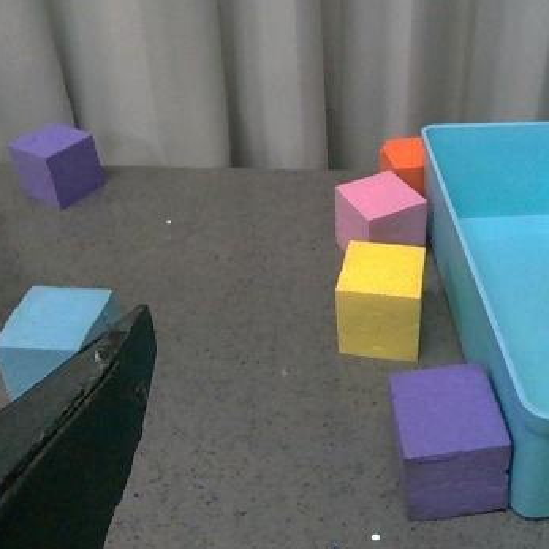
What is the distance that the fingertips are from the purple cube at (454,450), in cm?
It measures 26.7 cm.

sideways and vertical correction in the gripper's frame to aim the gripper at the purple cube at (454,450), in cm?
Move 4.8 cm right and 22.1 cm down.

